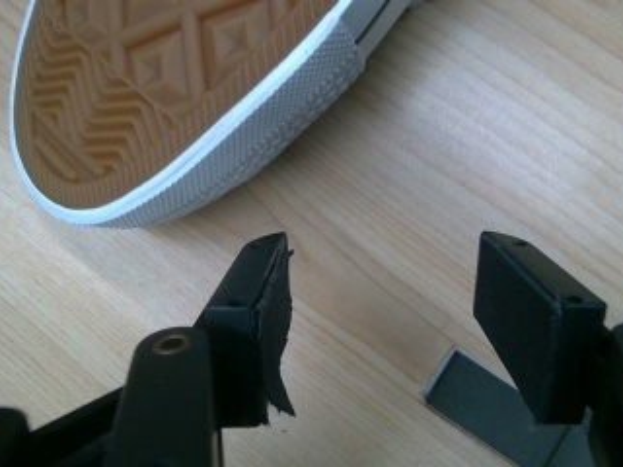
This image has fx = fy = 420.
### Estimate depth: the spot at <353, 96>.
6.1 inches

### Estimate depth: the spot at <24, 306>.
6.2 inches

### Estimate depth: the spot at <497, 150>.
5.8 inches

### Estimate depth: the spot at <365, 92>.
6.1 inches

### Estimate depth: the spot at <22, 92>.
5.2 inches

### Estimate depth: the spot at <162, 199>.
4.5 inches

